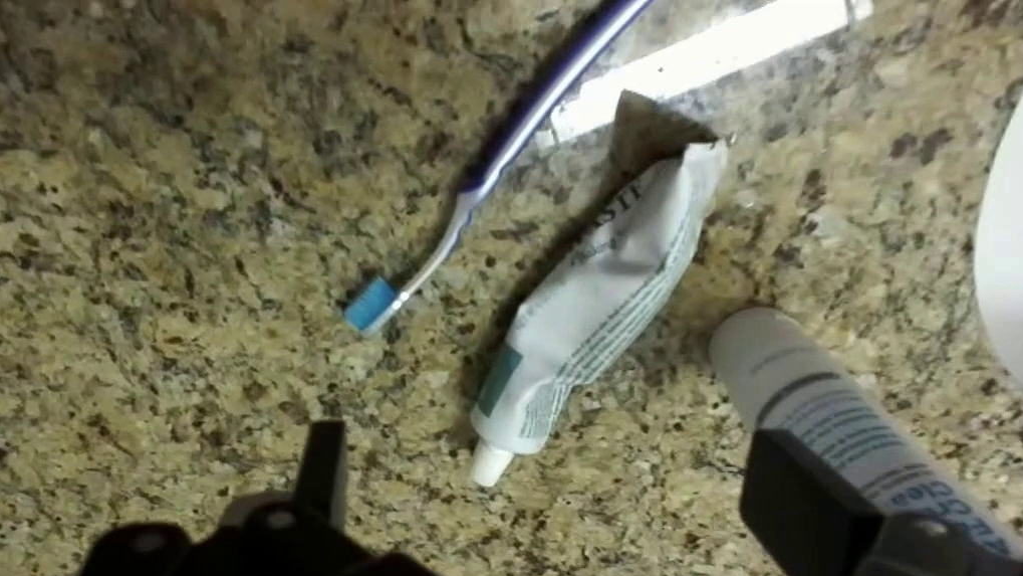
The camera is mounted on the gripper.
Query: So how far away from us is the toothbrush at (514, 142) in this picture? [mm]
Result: 269 millimetres
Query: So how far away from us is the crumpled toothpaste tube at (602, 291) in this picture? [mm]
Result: 281 millimetres
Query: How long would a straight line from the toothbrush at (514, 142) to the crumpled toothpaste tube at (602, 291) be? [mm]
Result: 65 millimetres
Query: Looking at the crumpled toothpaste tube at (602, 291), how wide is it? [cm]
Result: 4.2 centimetres
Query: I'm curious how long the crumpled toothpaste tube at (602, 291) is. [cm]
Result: 14.7 centimetres
